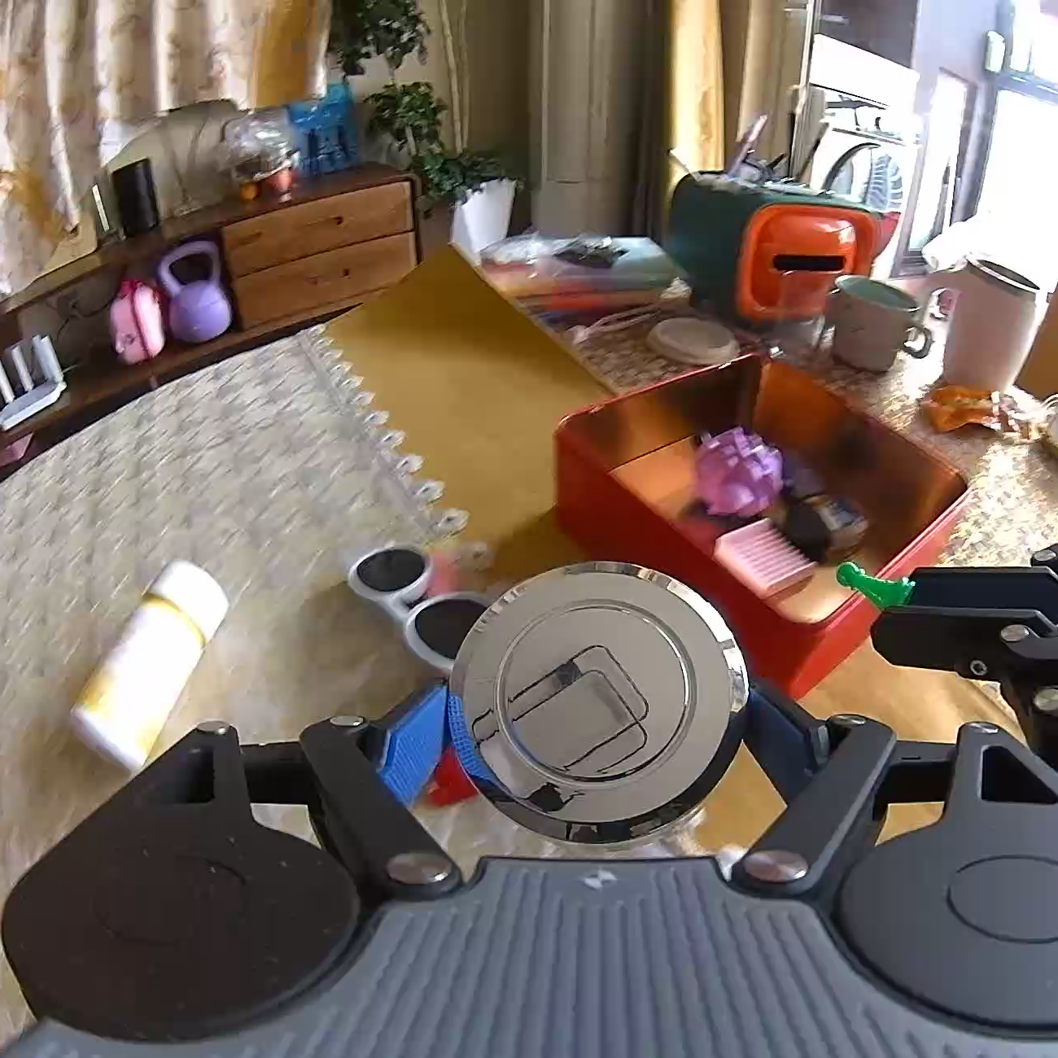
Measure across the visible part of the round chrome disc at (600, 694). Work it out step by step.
Actual size ≈ 6.8 cm
Edges: (528, 829), (665, 575)
Apparent size = √((665 - 528)² + (829 - 575)²) = 289 px
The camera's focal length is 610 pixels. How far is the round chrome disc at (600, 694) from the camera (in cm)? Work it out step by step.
Depth = focal length · actual size / apparent size = 610 · 6.8 / 289 = 14.4 cm
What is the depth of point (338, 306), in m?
1.42
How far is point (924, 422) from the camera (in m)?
0.48
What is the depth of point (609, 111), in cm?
136.5
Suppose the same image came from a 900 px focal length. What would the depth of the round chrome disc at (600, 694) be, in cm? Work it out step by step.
Depth = focal length · actual size / apparent size = 900 · 6.8 / 289 = 21.2 cm
